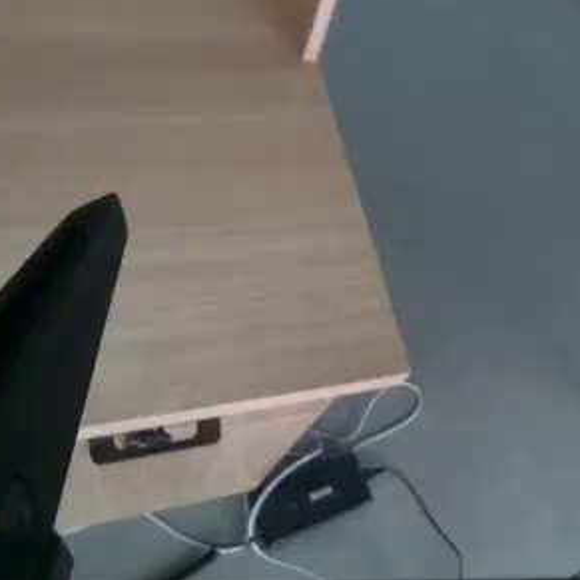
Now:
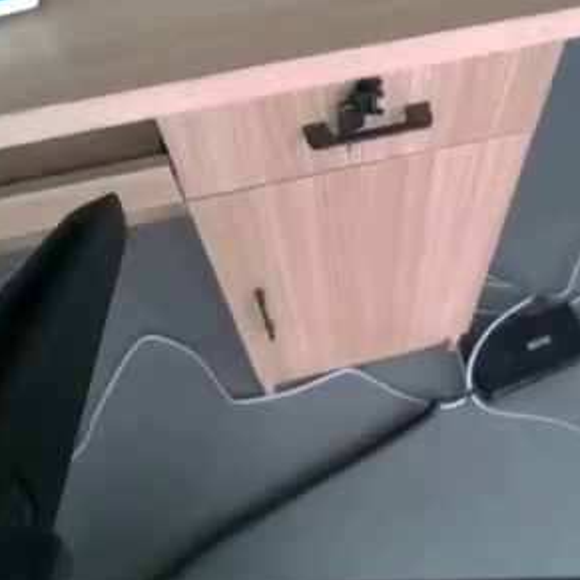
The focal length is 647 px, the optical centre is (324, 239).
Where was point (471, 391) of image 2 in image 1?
[251, 538]
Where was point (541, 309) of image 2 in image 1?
[327, 458]
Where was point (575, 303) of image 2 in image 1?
[358, 449]
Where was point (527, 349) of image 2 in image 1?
[309, 500]
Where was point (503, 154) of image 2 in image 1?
[291, 427]
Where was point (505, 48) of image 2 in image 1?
[293, 405]
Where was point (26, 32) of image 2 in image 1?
out of view
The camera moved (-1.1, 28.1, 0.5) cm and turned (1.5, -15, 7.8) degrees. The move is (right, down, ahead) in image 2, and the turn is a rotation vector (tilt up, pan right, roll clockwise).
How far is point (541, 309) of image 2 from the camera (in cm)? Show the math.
Match in image 1: (327, 458)
Lens distortion: small
Corrected for the turn = (327, 458) rotated by (-1.5, 15, -7.8) degrees = (534, 472)
Parallax in y = 472 - 309 = 163 px
Pixels from centre = 472 - 239 = 233 px
Depth = (focal length * move down - pixels from centre * move ahead) / parallax = (647 * 28.1 - 233 * 0.5) / 163 = (18180.7 - 116.5) / 163 = 18064.2 / 163 = 110.8 cm
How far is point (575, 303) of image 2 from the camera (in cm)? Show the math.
Match in image 1: (358, 449)
Lens distortion: small
Corrected for the turn = (358, 449) rotated by (-1.5, 15, -7.8) degrees = (567, 461)
Parallax in y = 461 - 303 = 158 px
Pixels from centre = 461 - 239 = 222 px
Depth = (focal length * move down - pixels from centre * move ahead) / parallax = (647 * 28.1 - 222 * 0.5) / 158 = (18180.7 - 111) / 158 = 18069.7 / 158 = 114.4 cm
